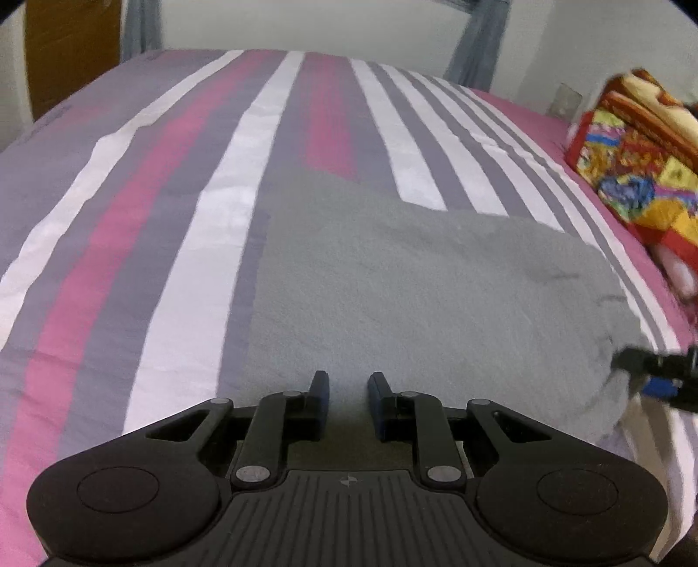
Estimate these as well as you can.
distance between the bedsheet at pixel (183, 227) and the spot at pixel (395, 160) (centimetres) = 29
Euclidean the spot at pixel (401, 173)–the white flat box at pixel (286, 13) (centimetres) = can't see any white flat box
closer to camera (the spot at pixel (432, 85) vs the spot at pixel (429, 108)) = spot at pixel (429, 108)
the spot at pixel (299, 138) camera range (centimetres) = 40
